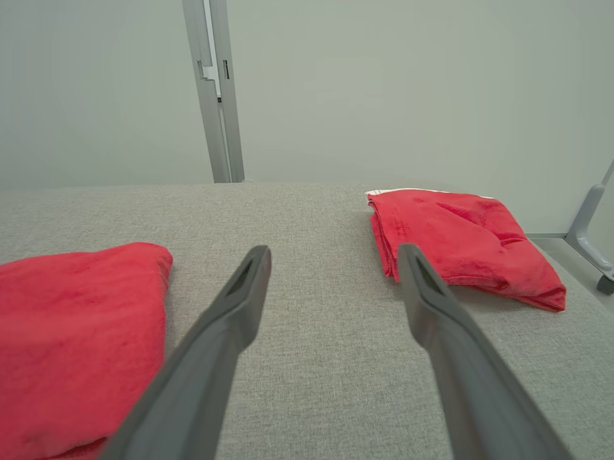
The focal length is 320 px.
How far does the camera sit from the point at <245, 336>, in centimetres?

Depth: 8.3 cm.

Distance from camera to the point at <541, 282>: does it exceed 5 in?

yep

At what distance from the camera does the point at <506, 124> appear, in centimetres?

Around 72.8 cm.

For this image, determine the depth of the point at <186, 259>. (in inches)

The depth is 11.8 in.

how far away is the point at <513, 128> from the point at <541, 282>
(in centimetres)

I get 64.9 cm.

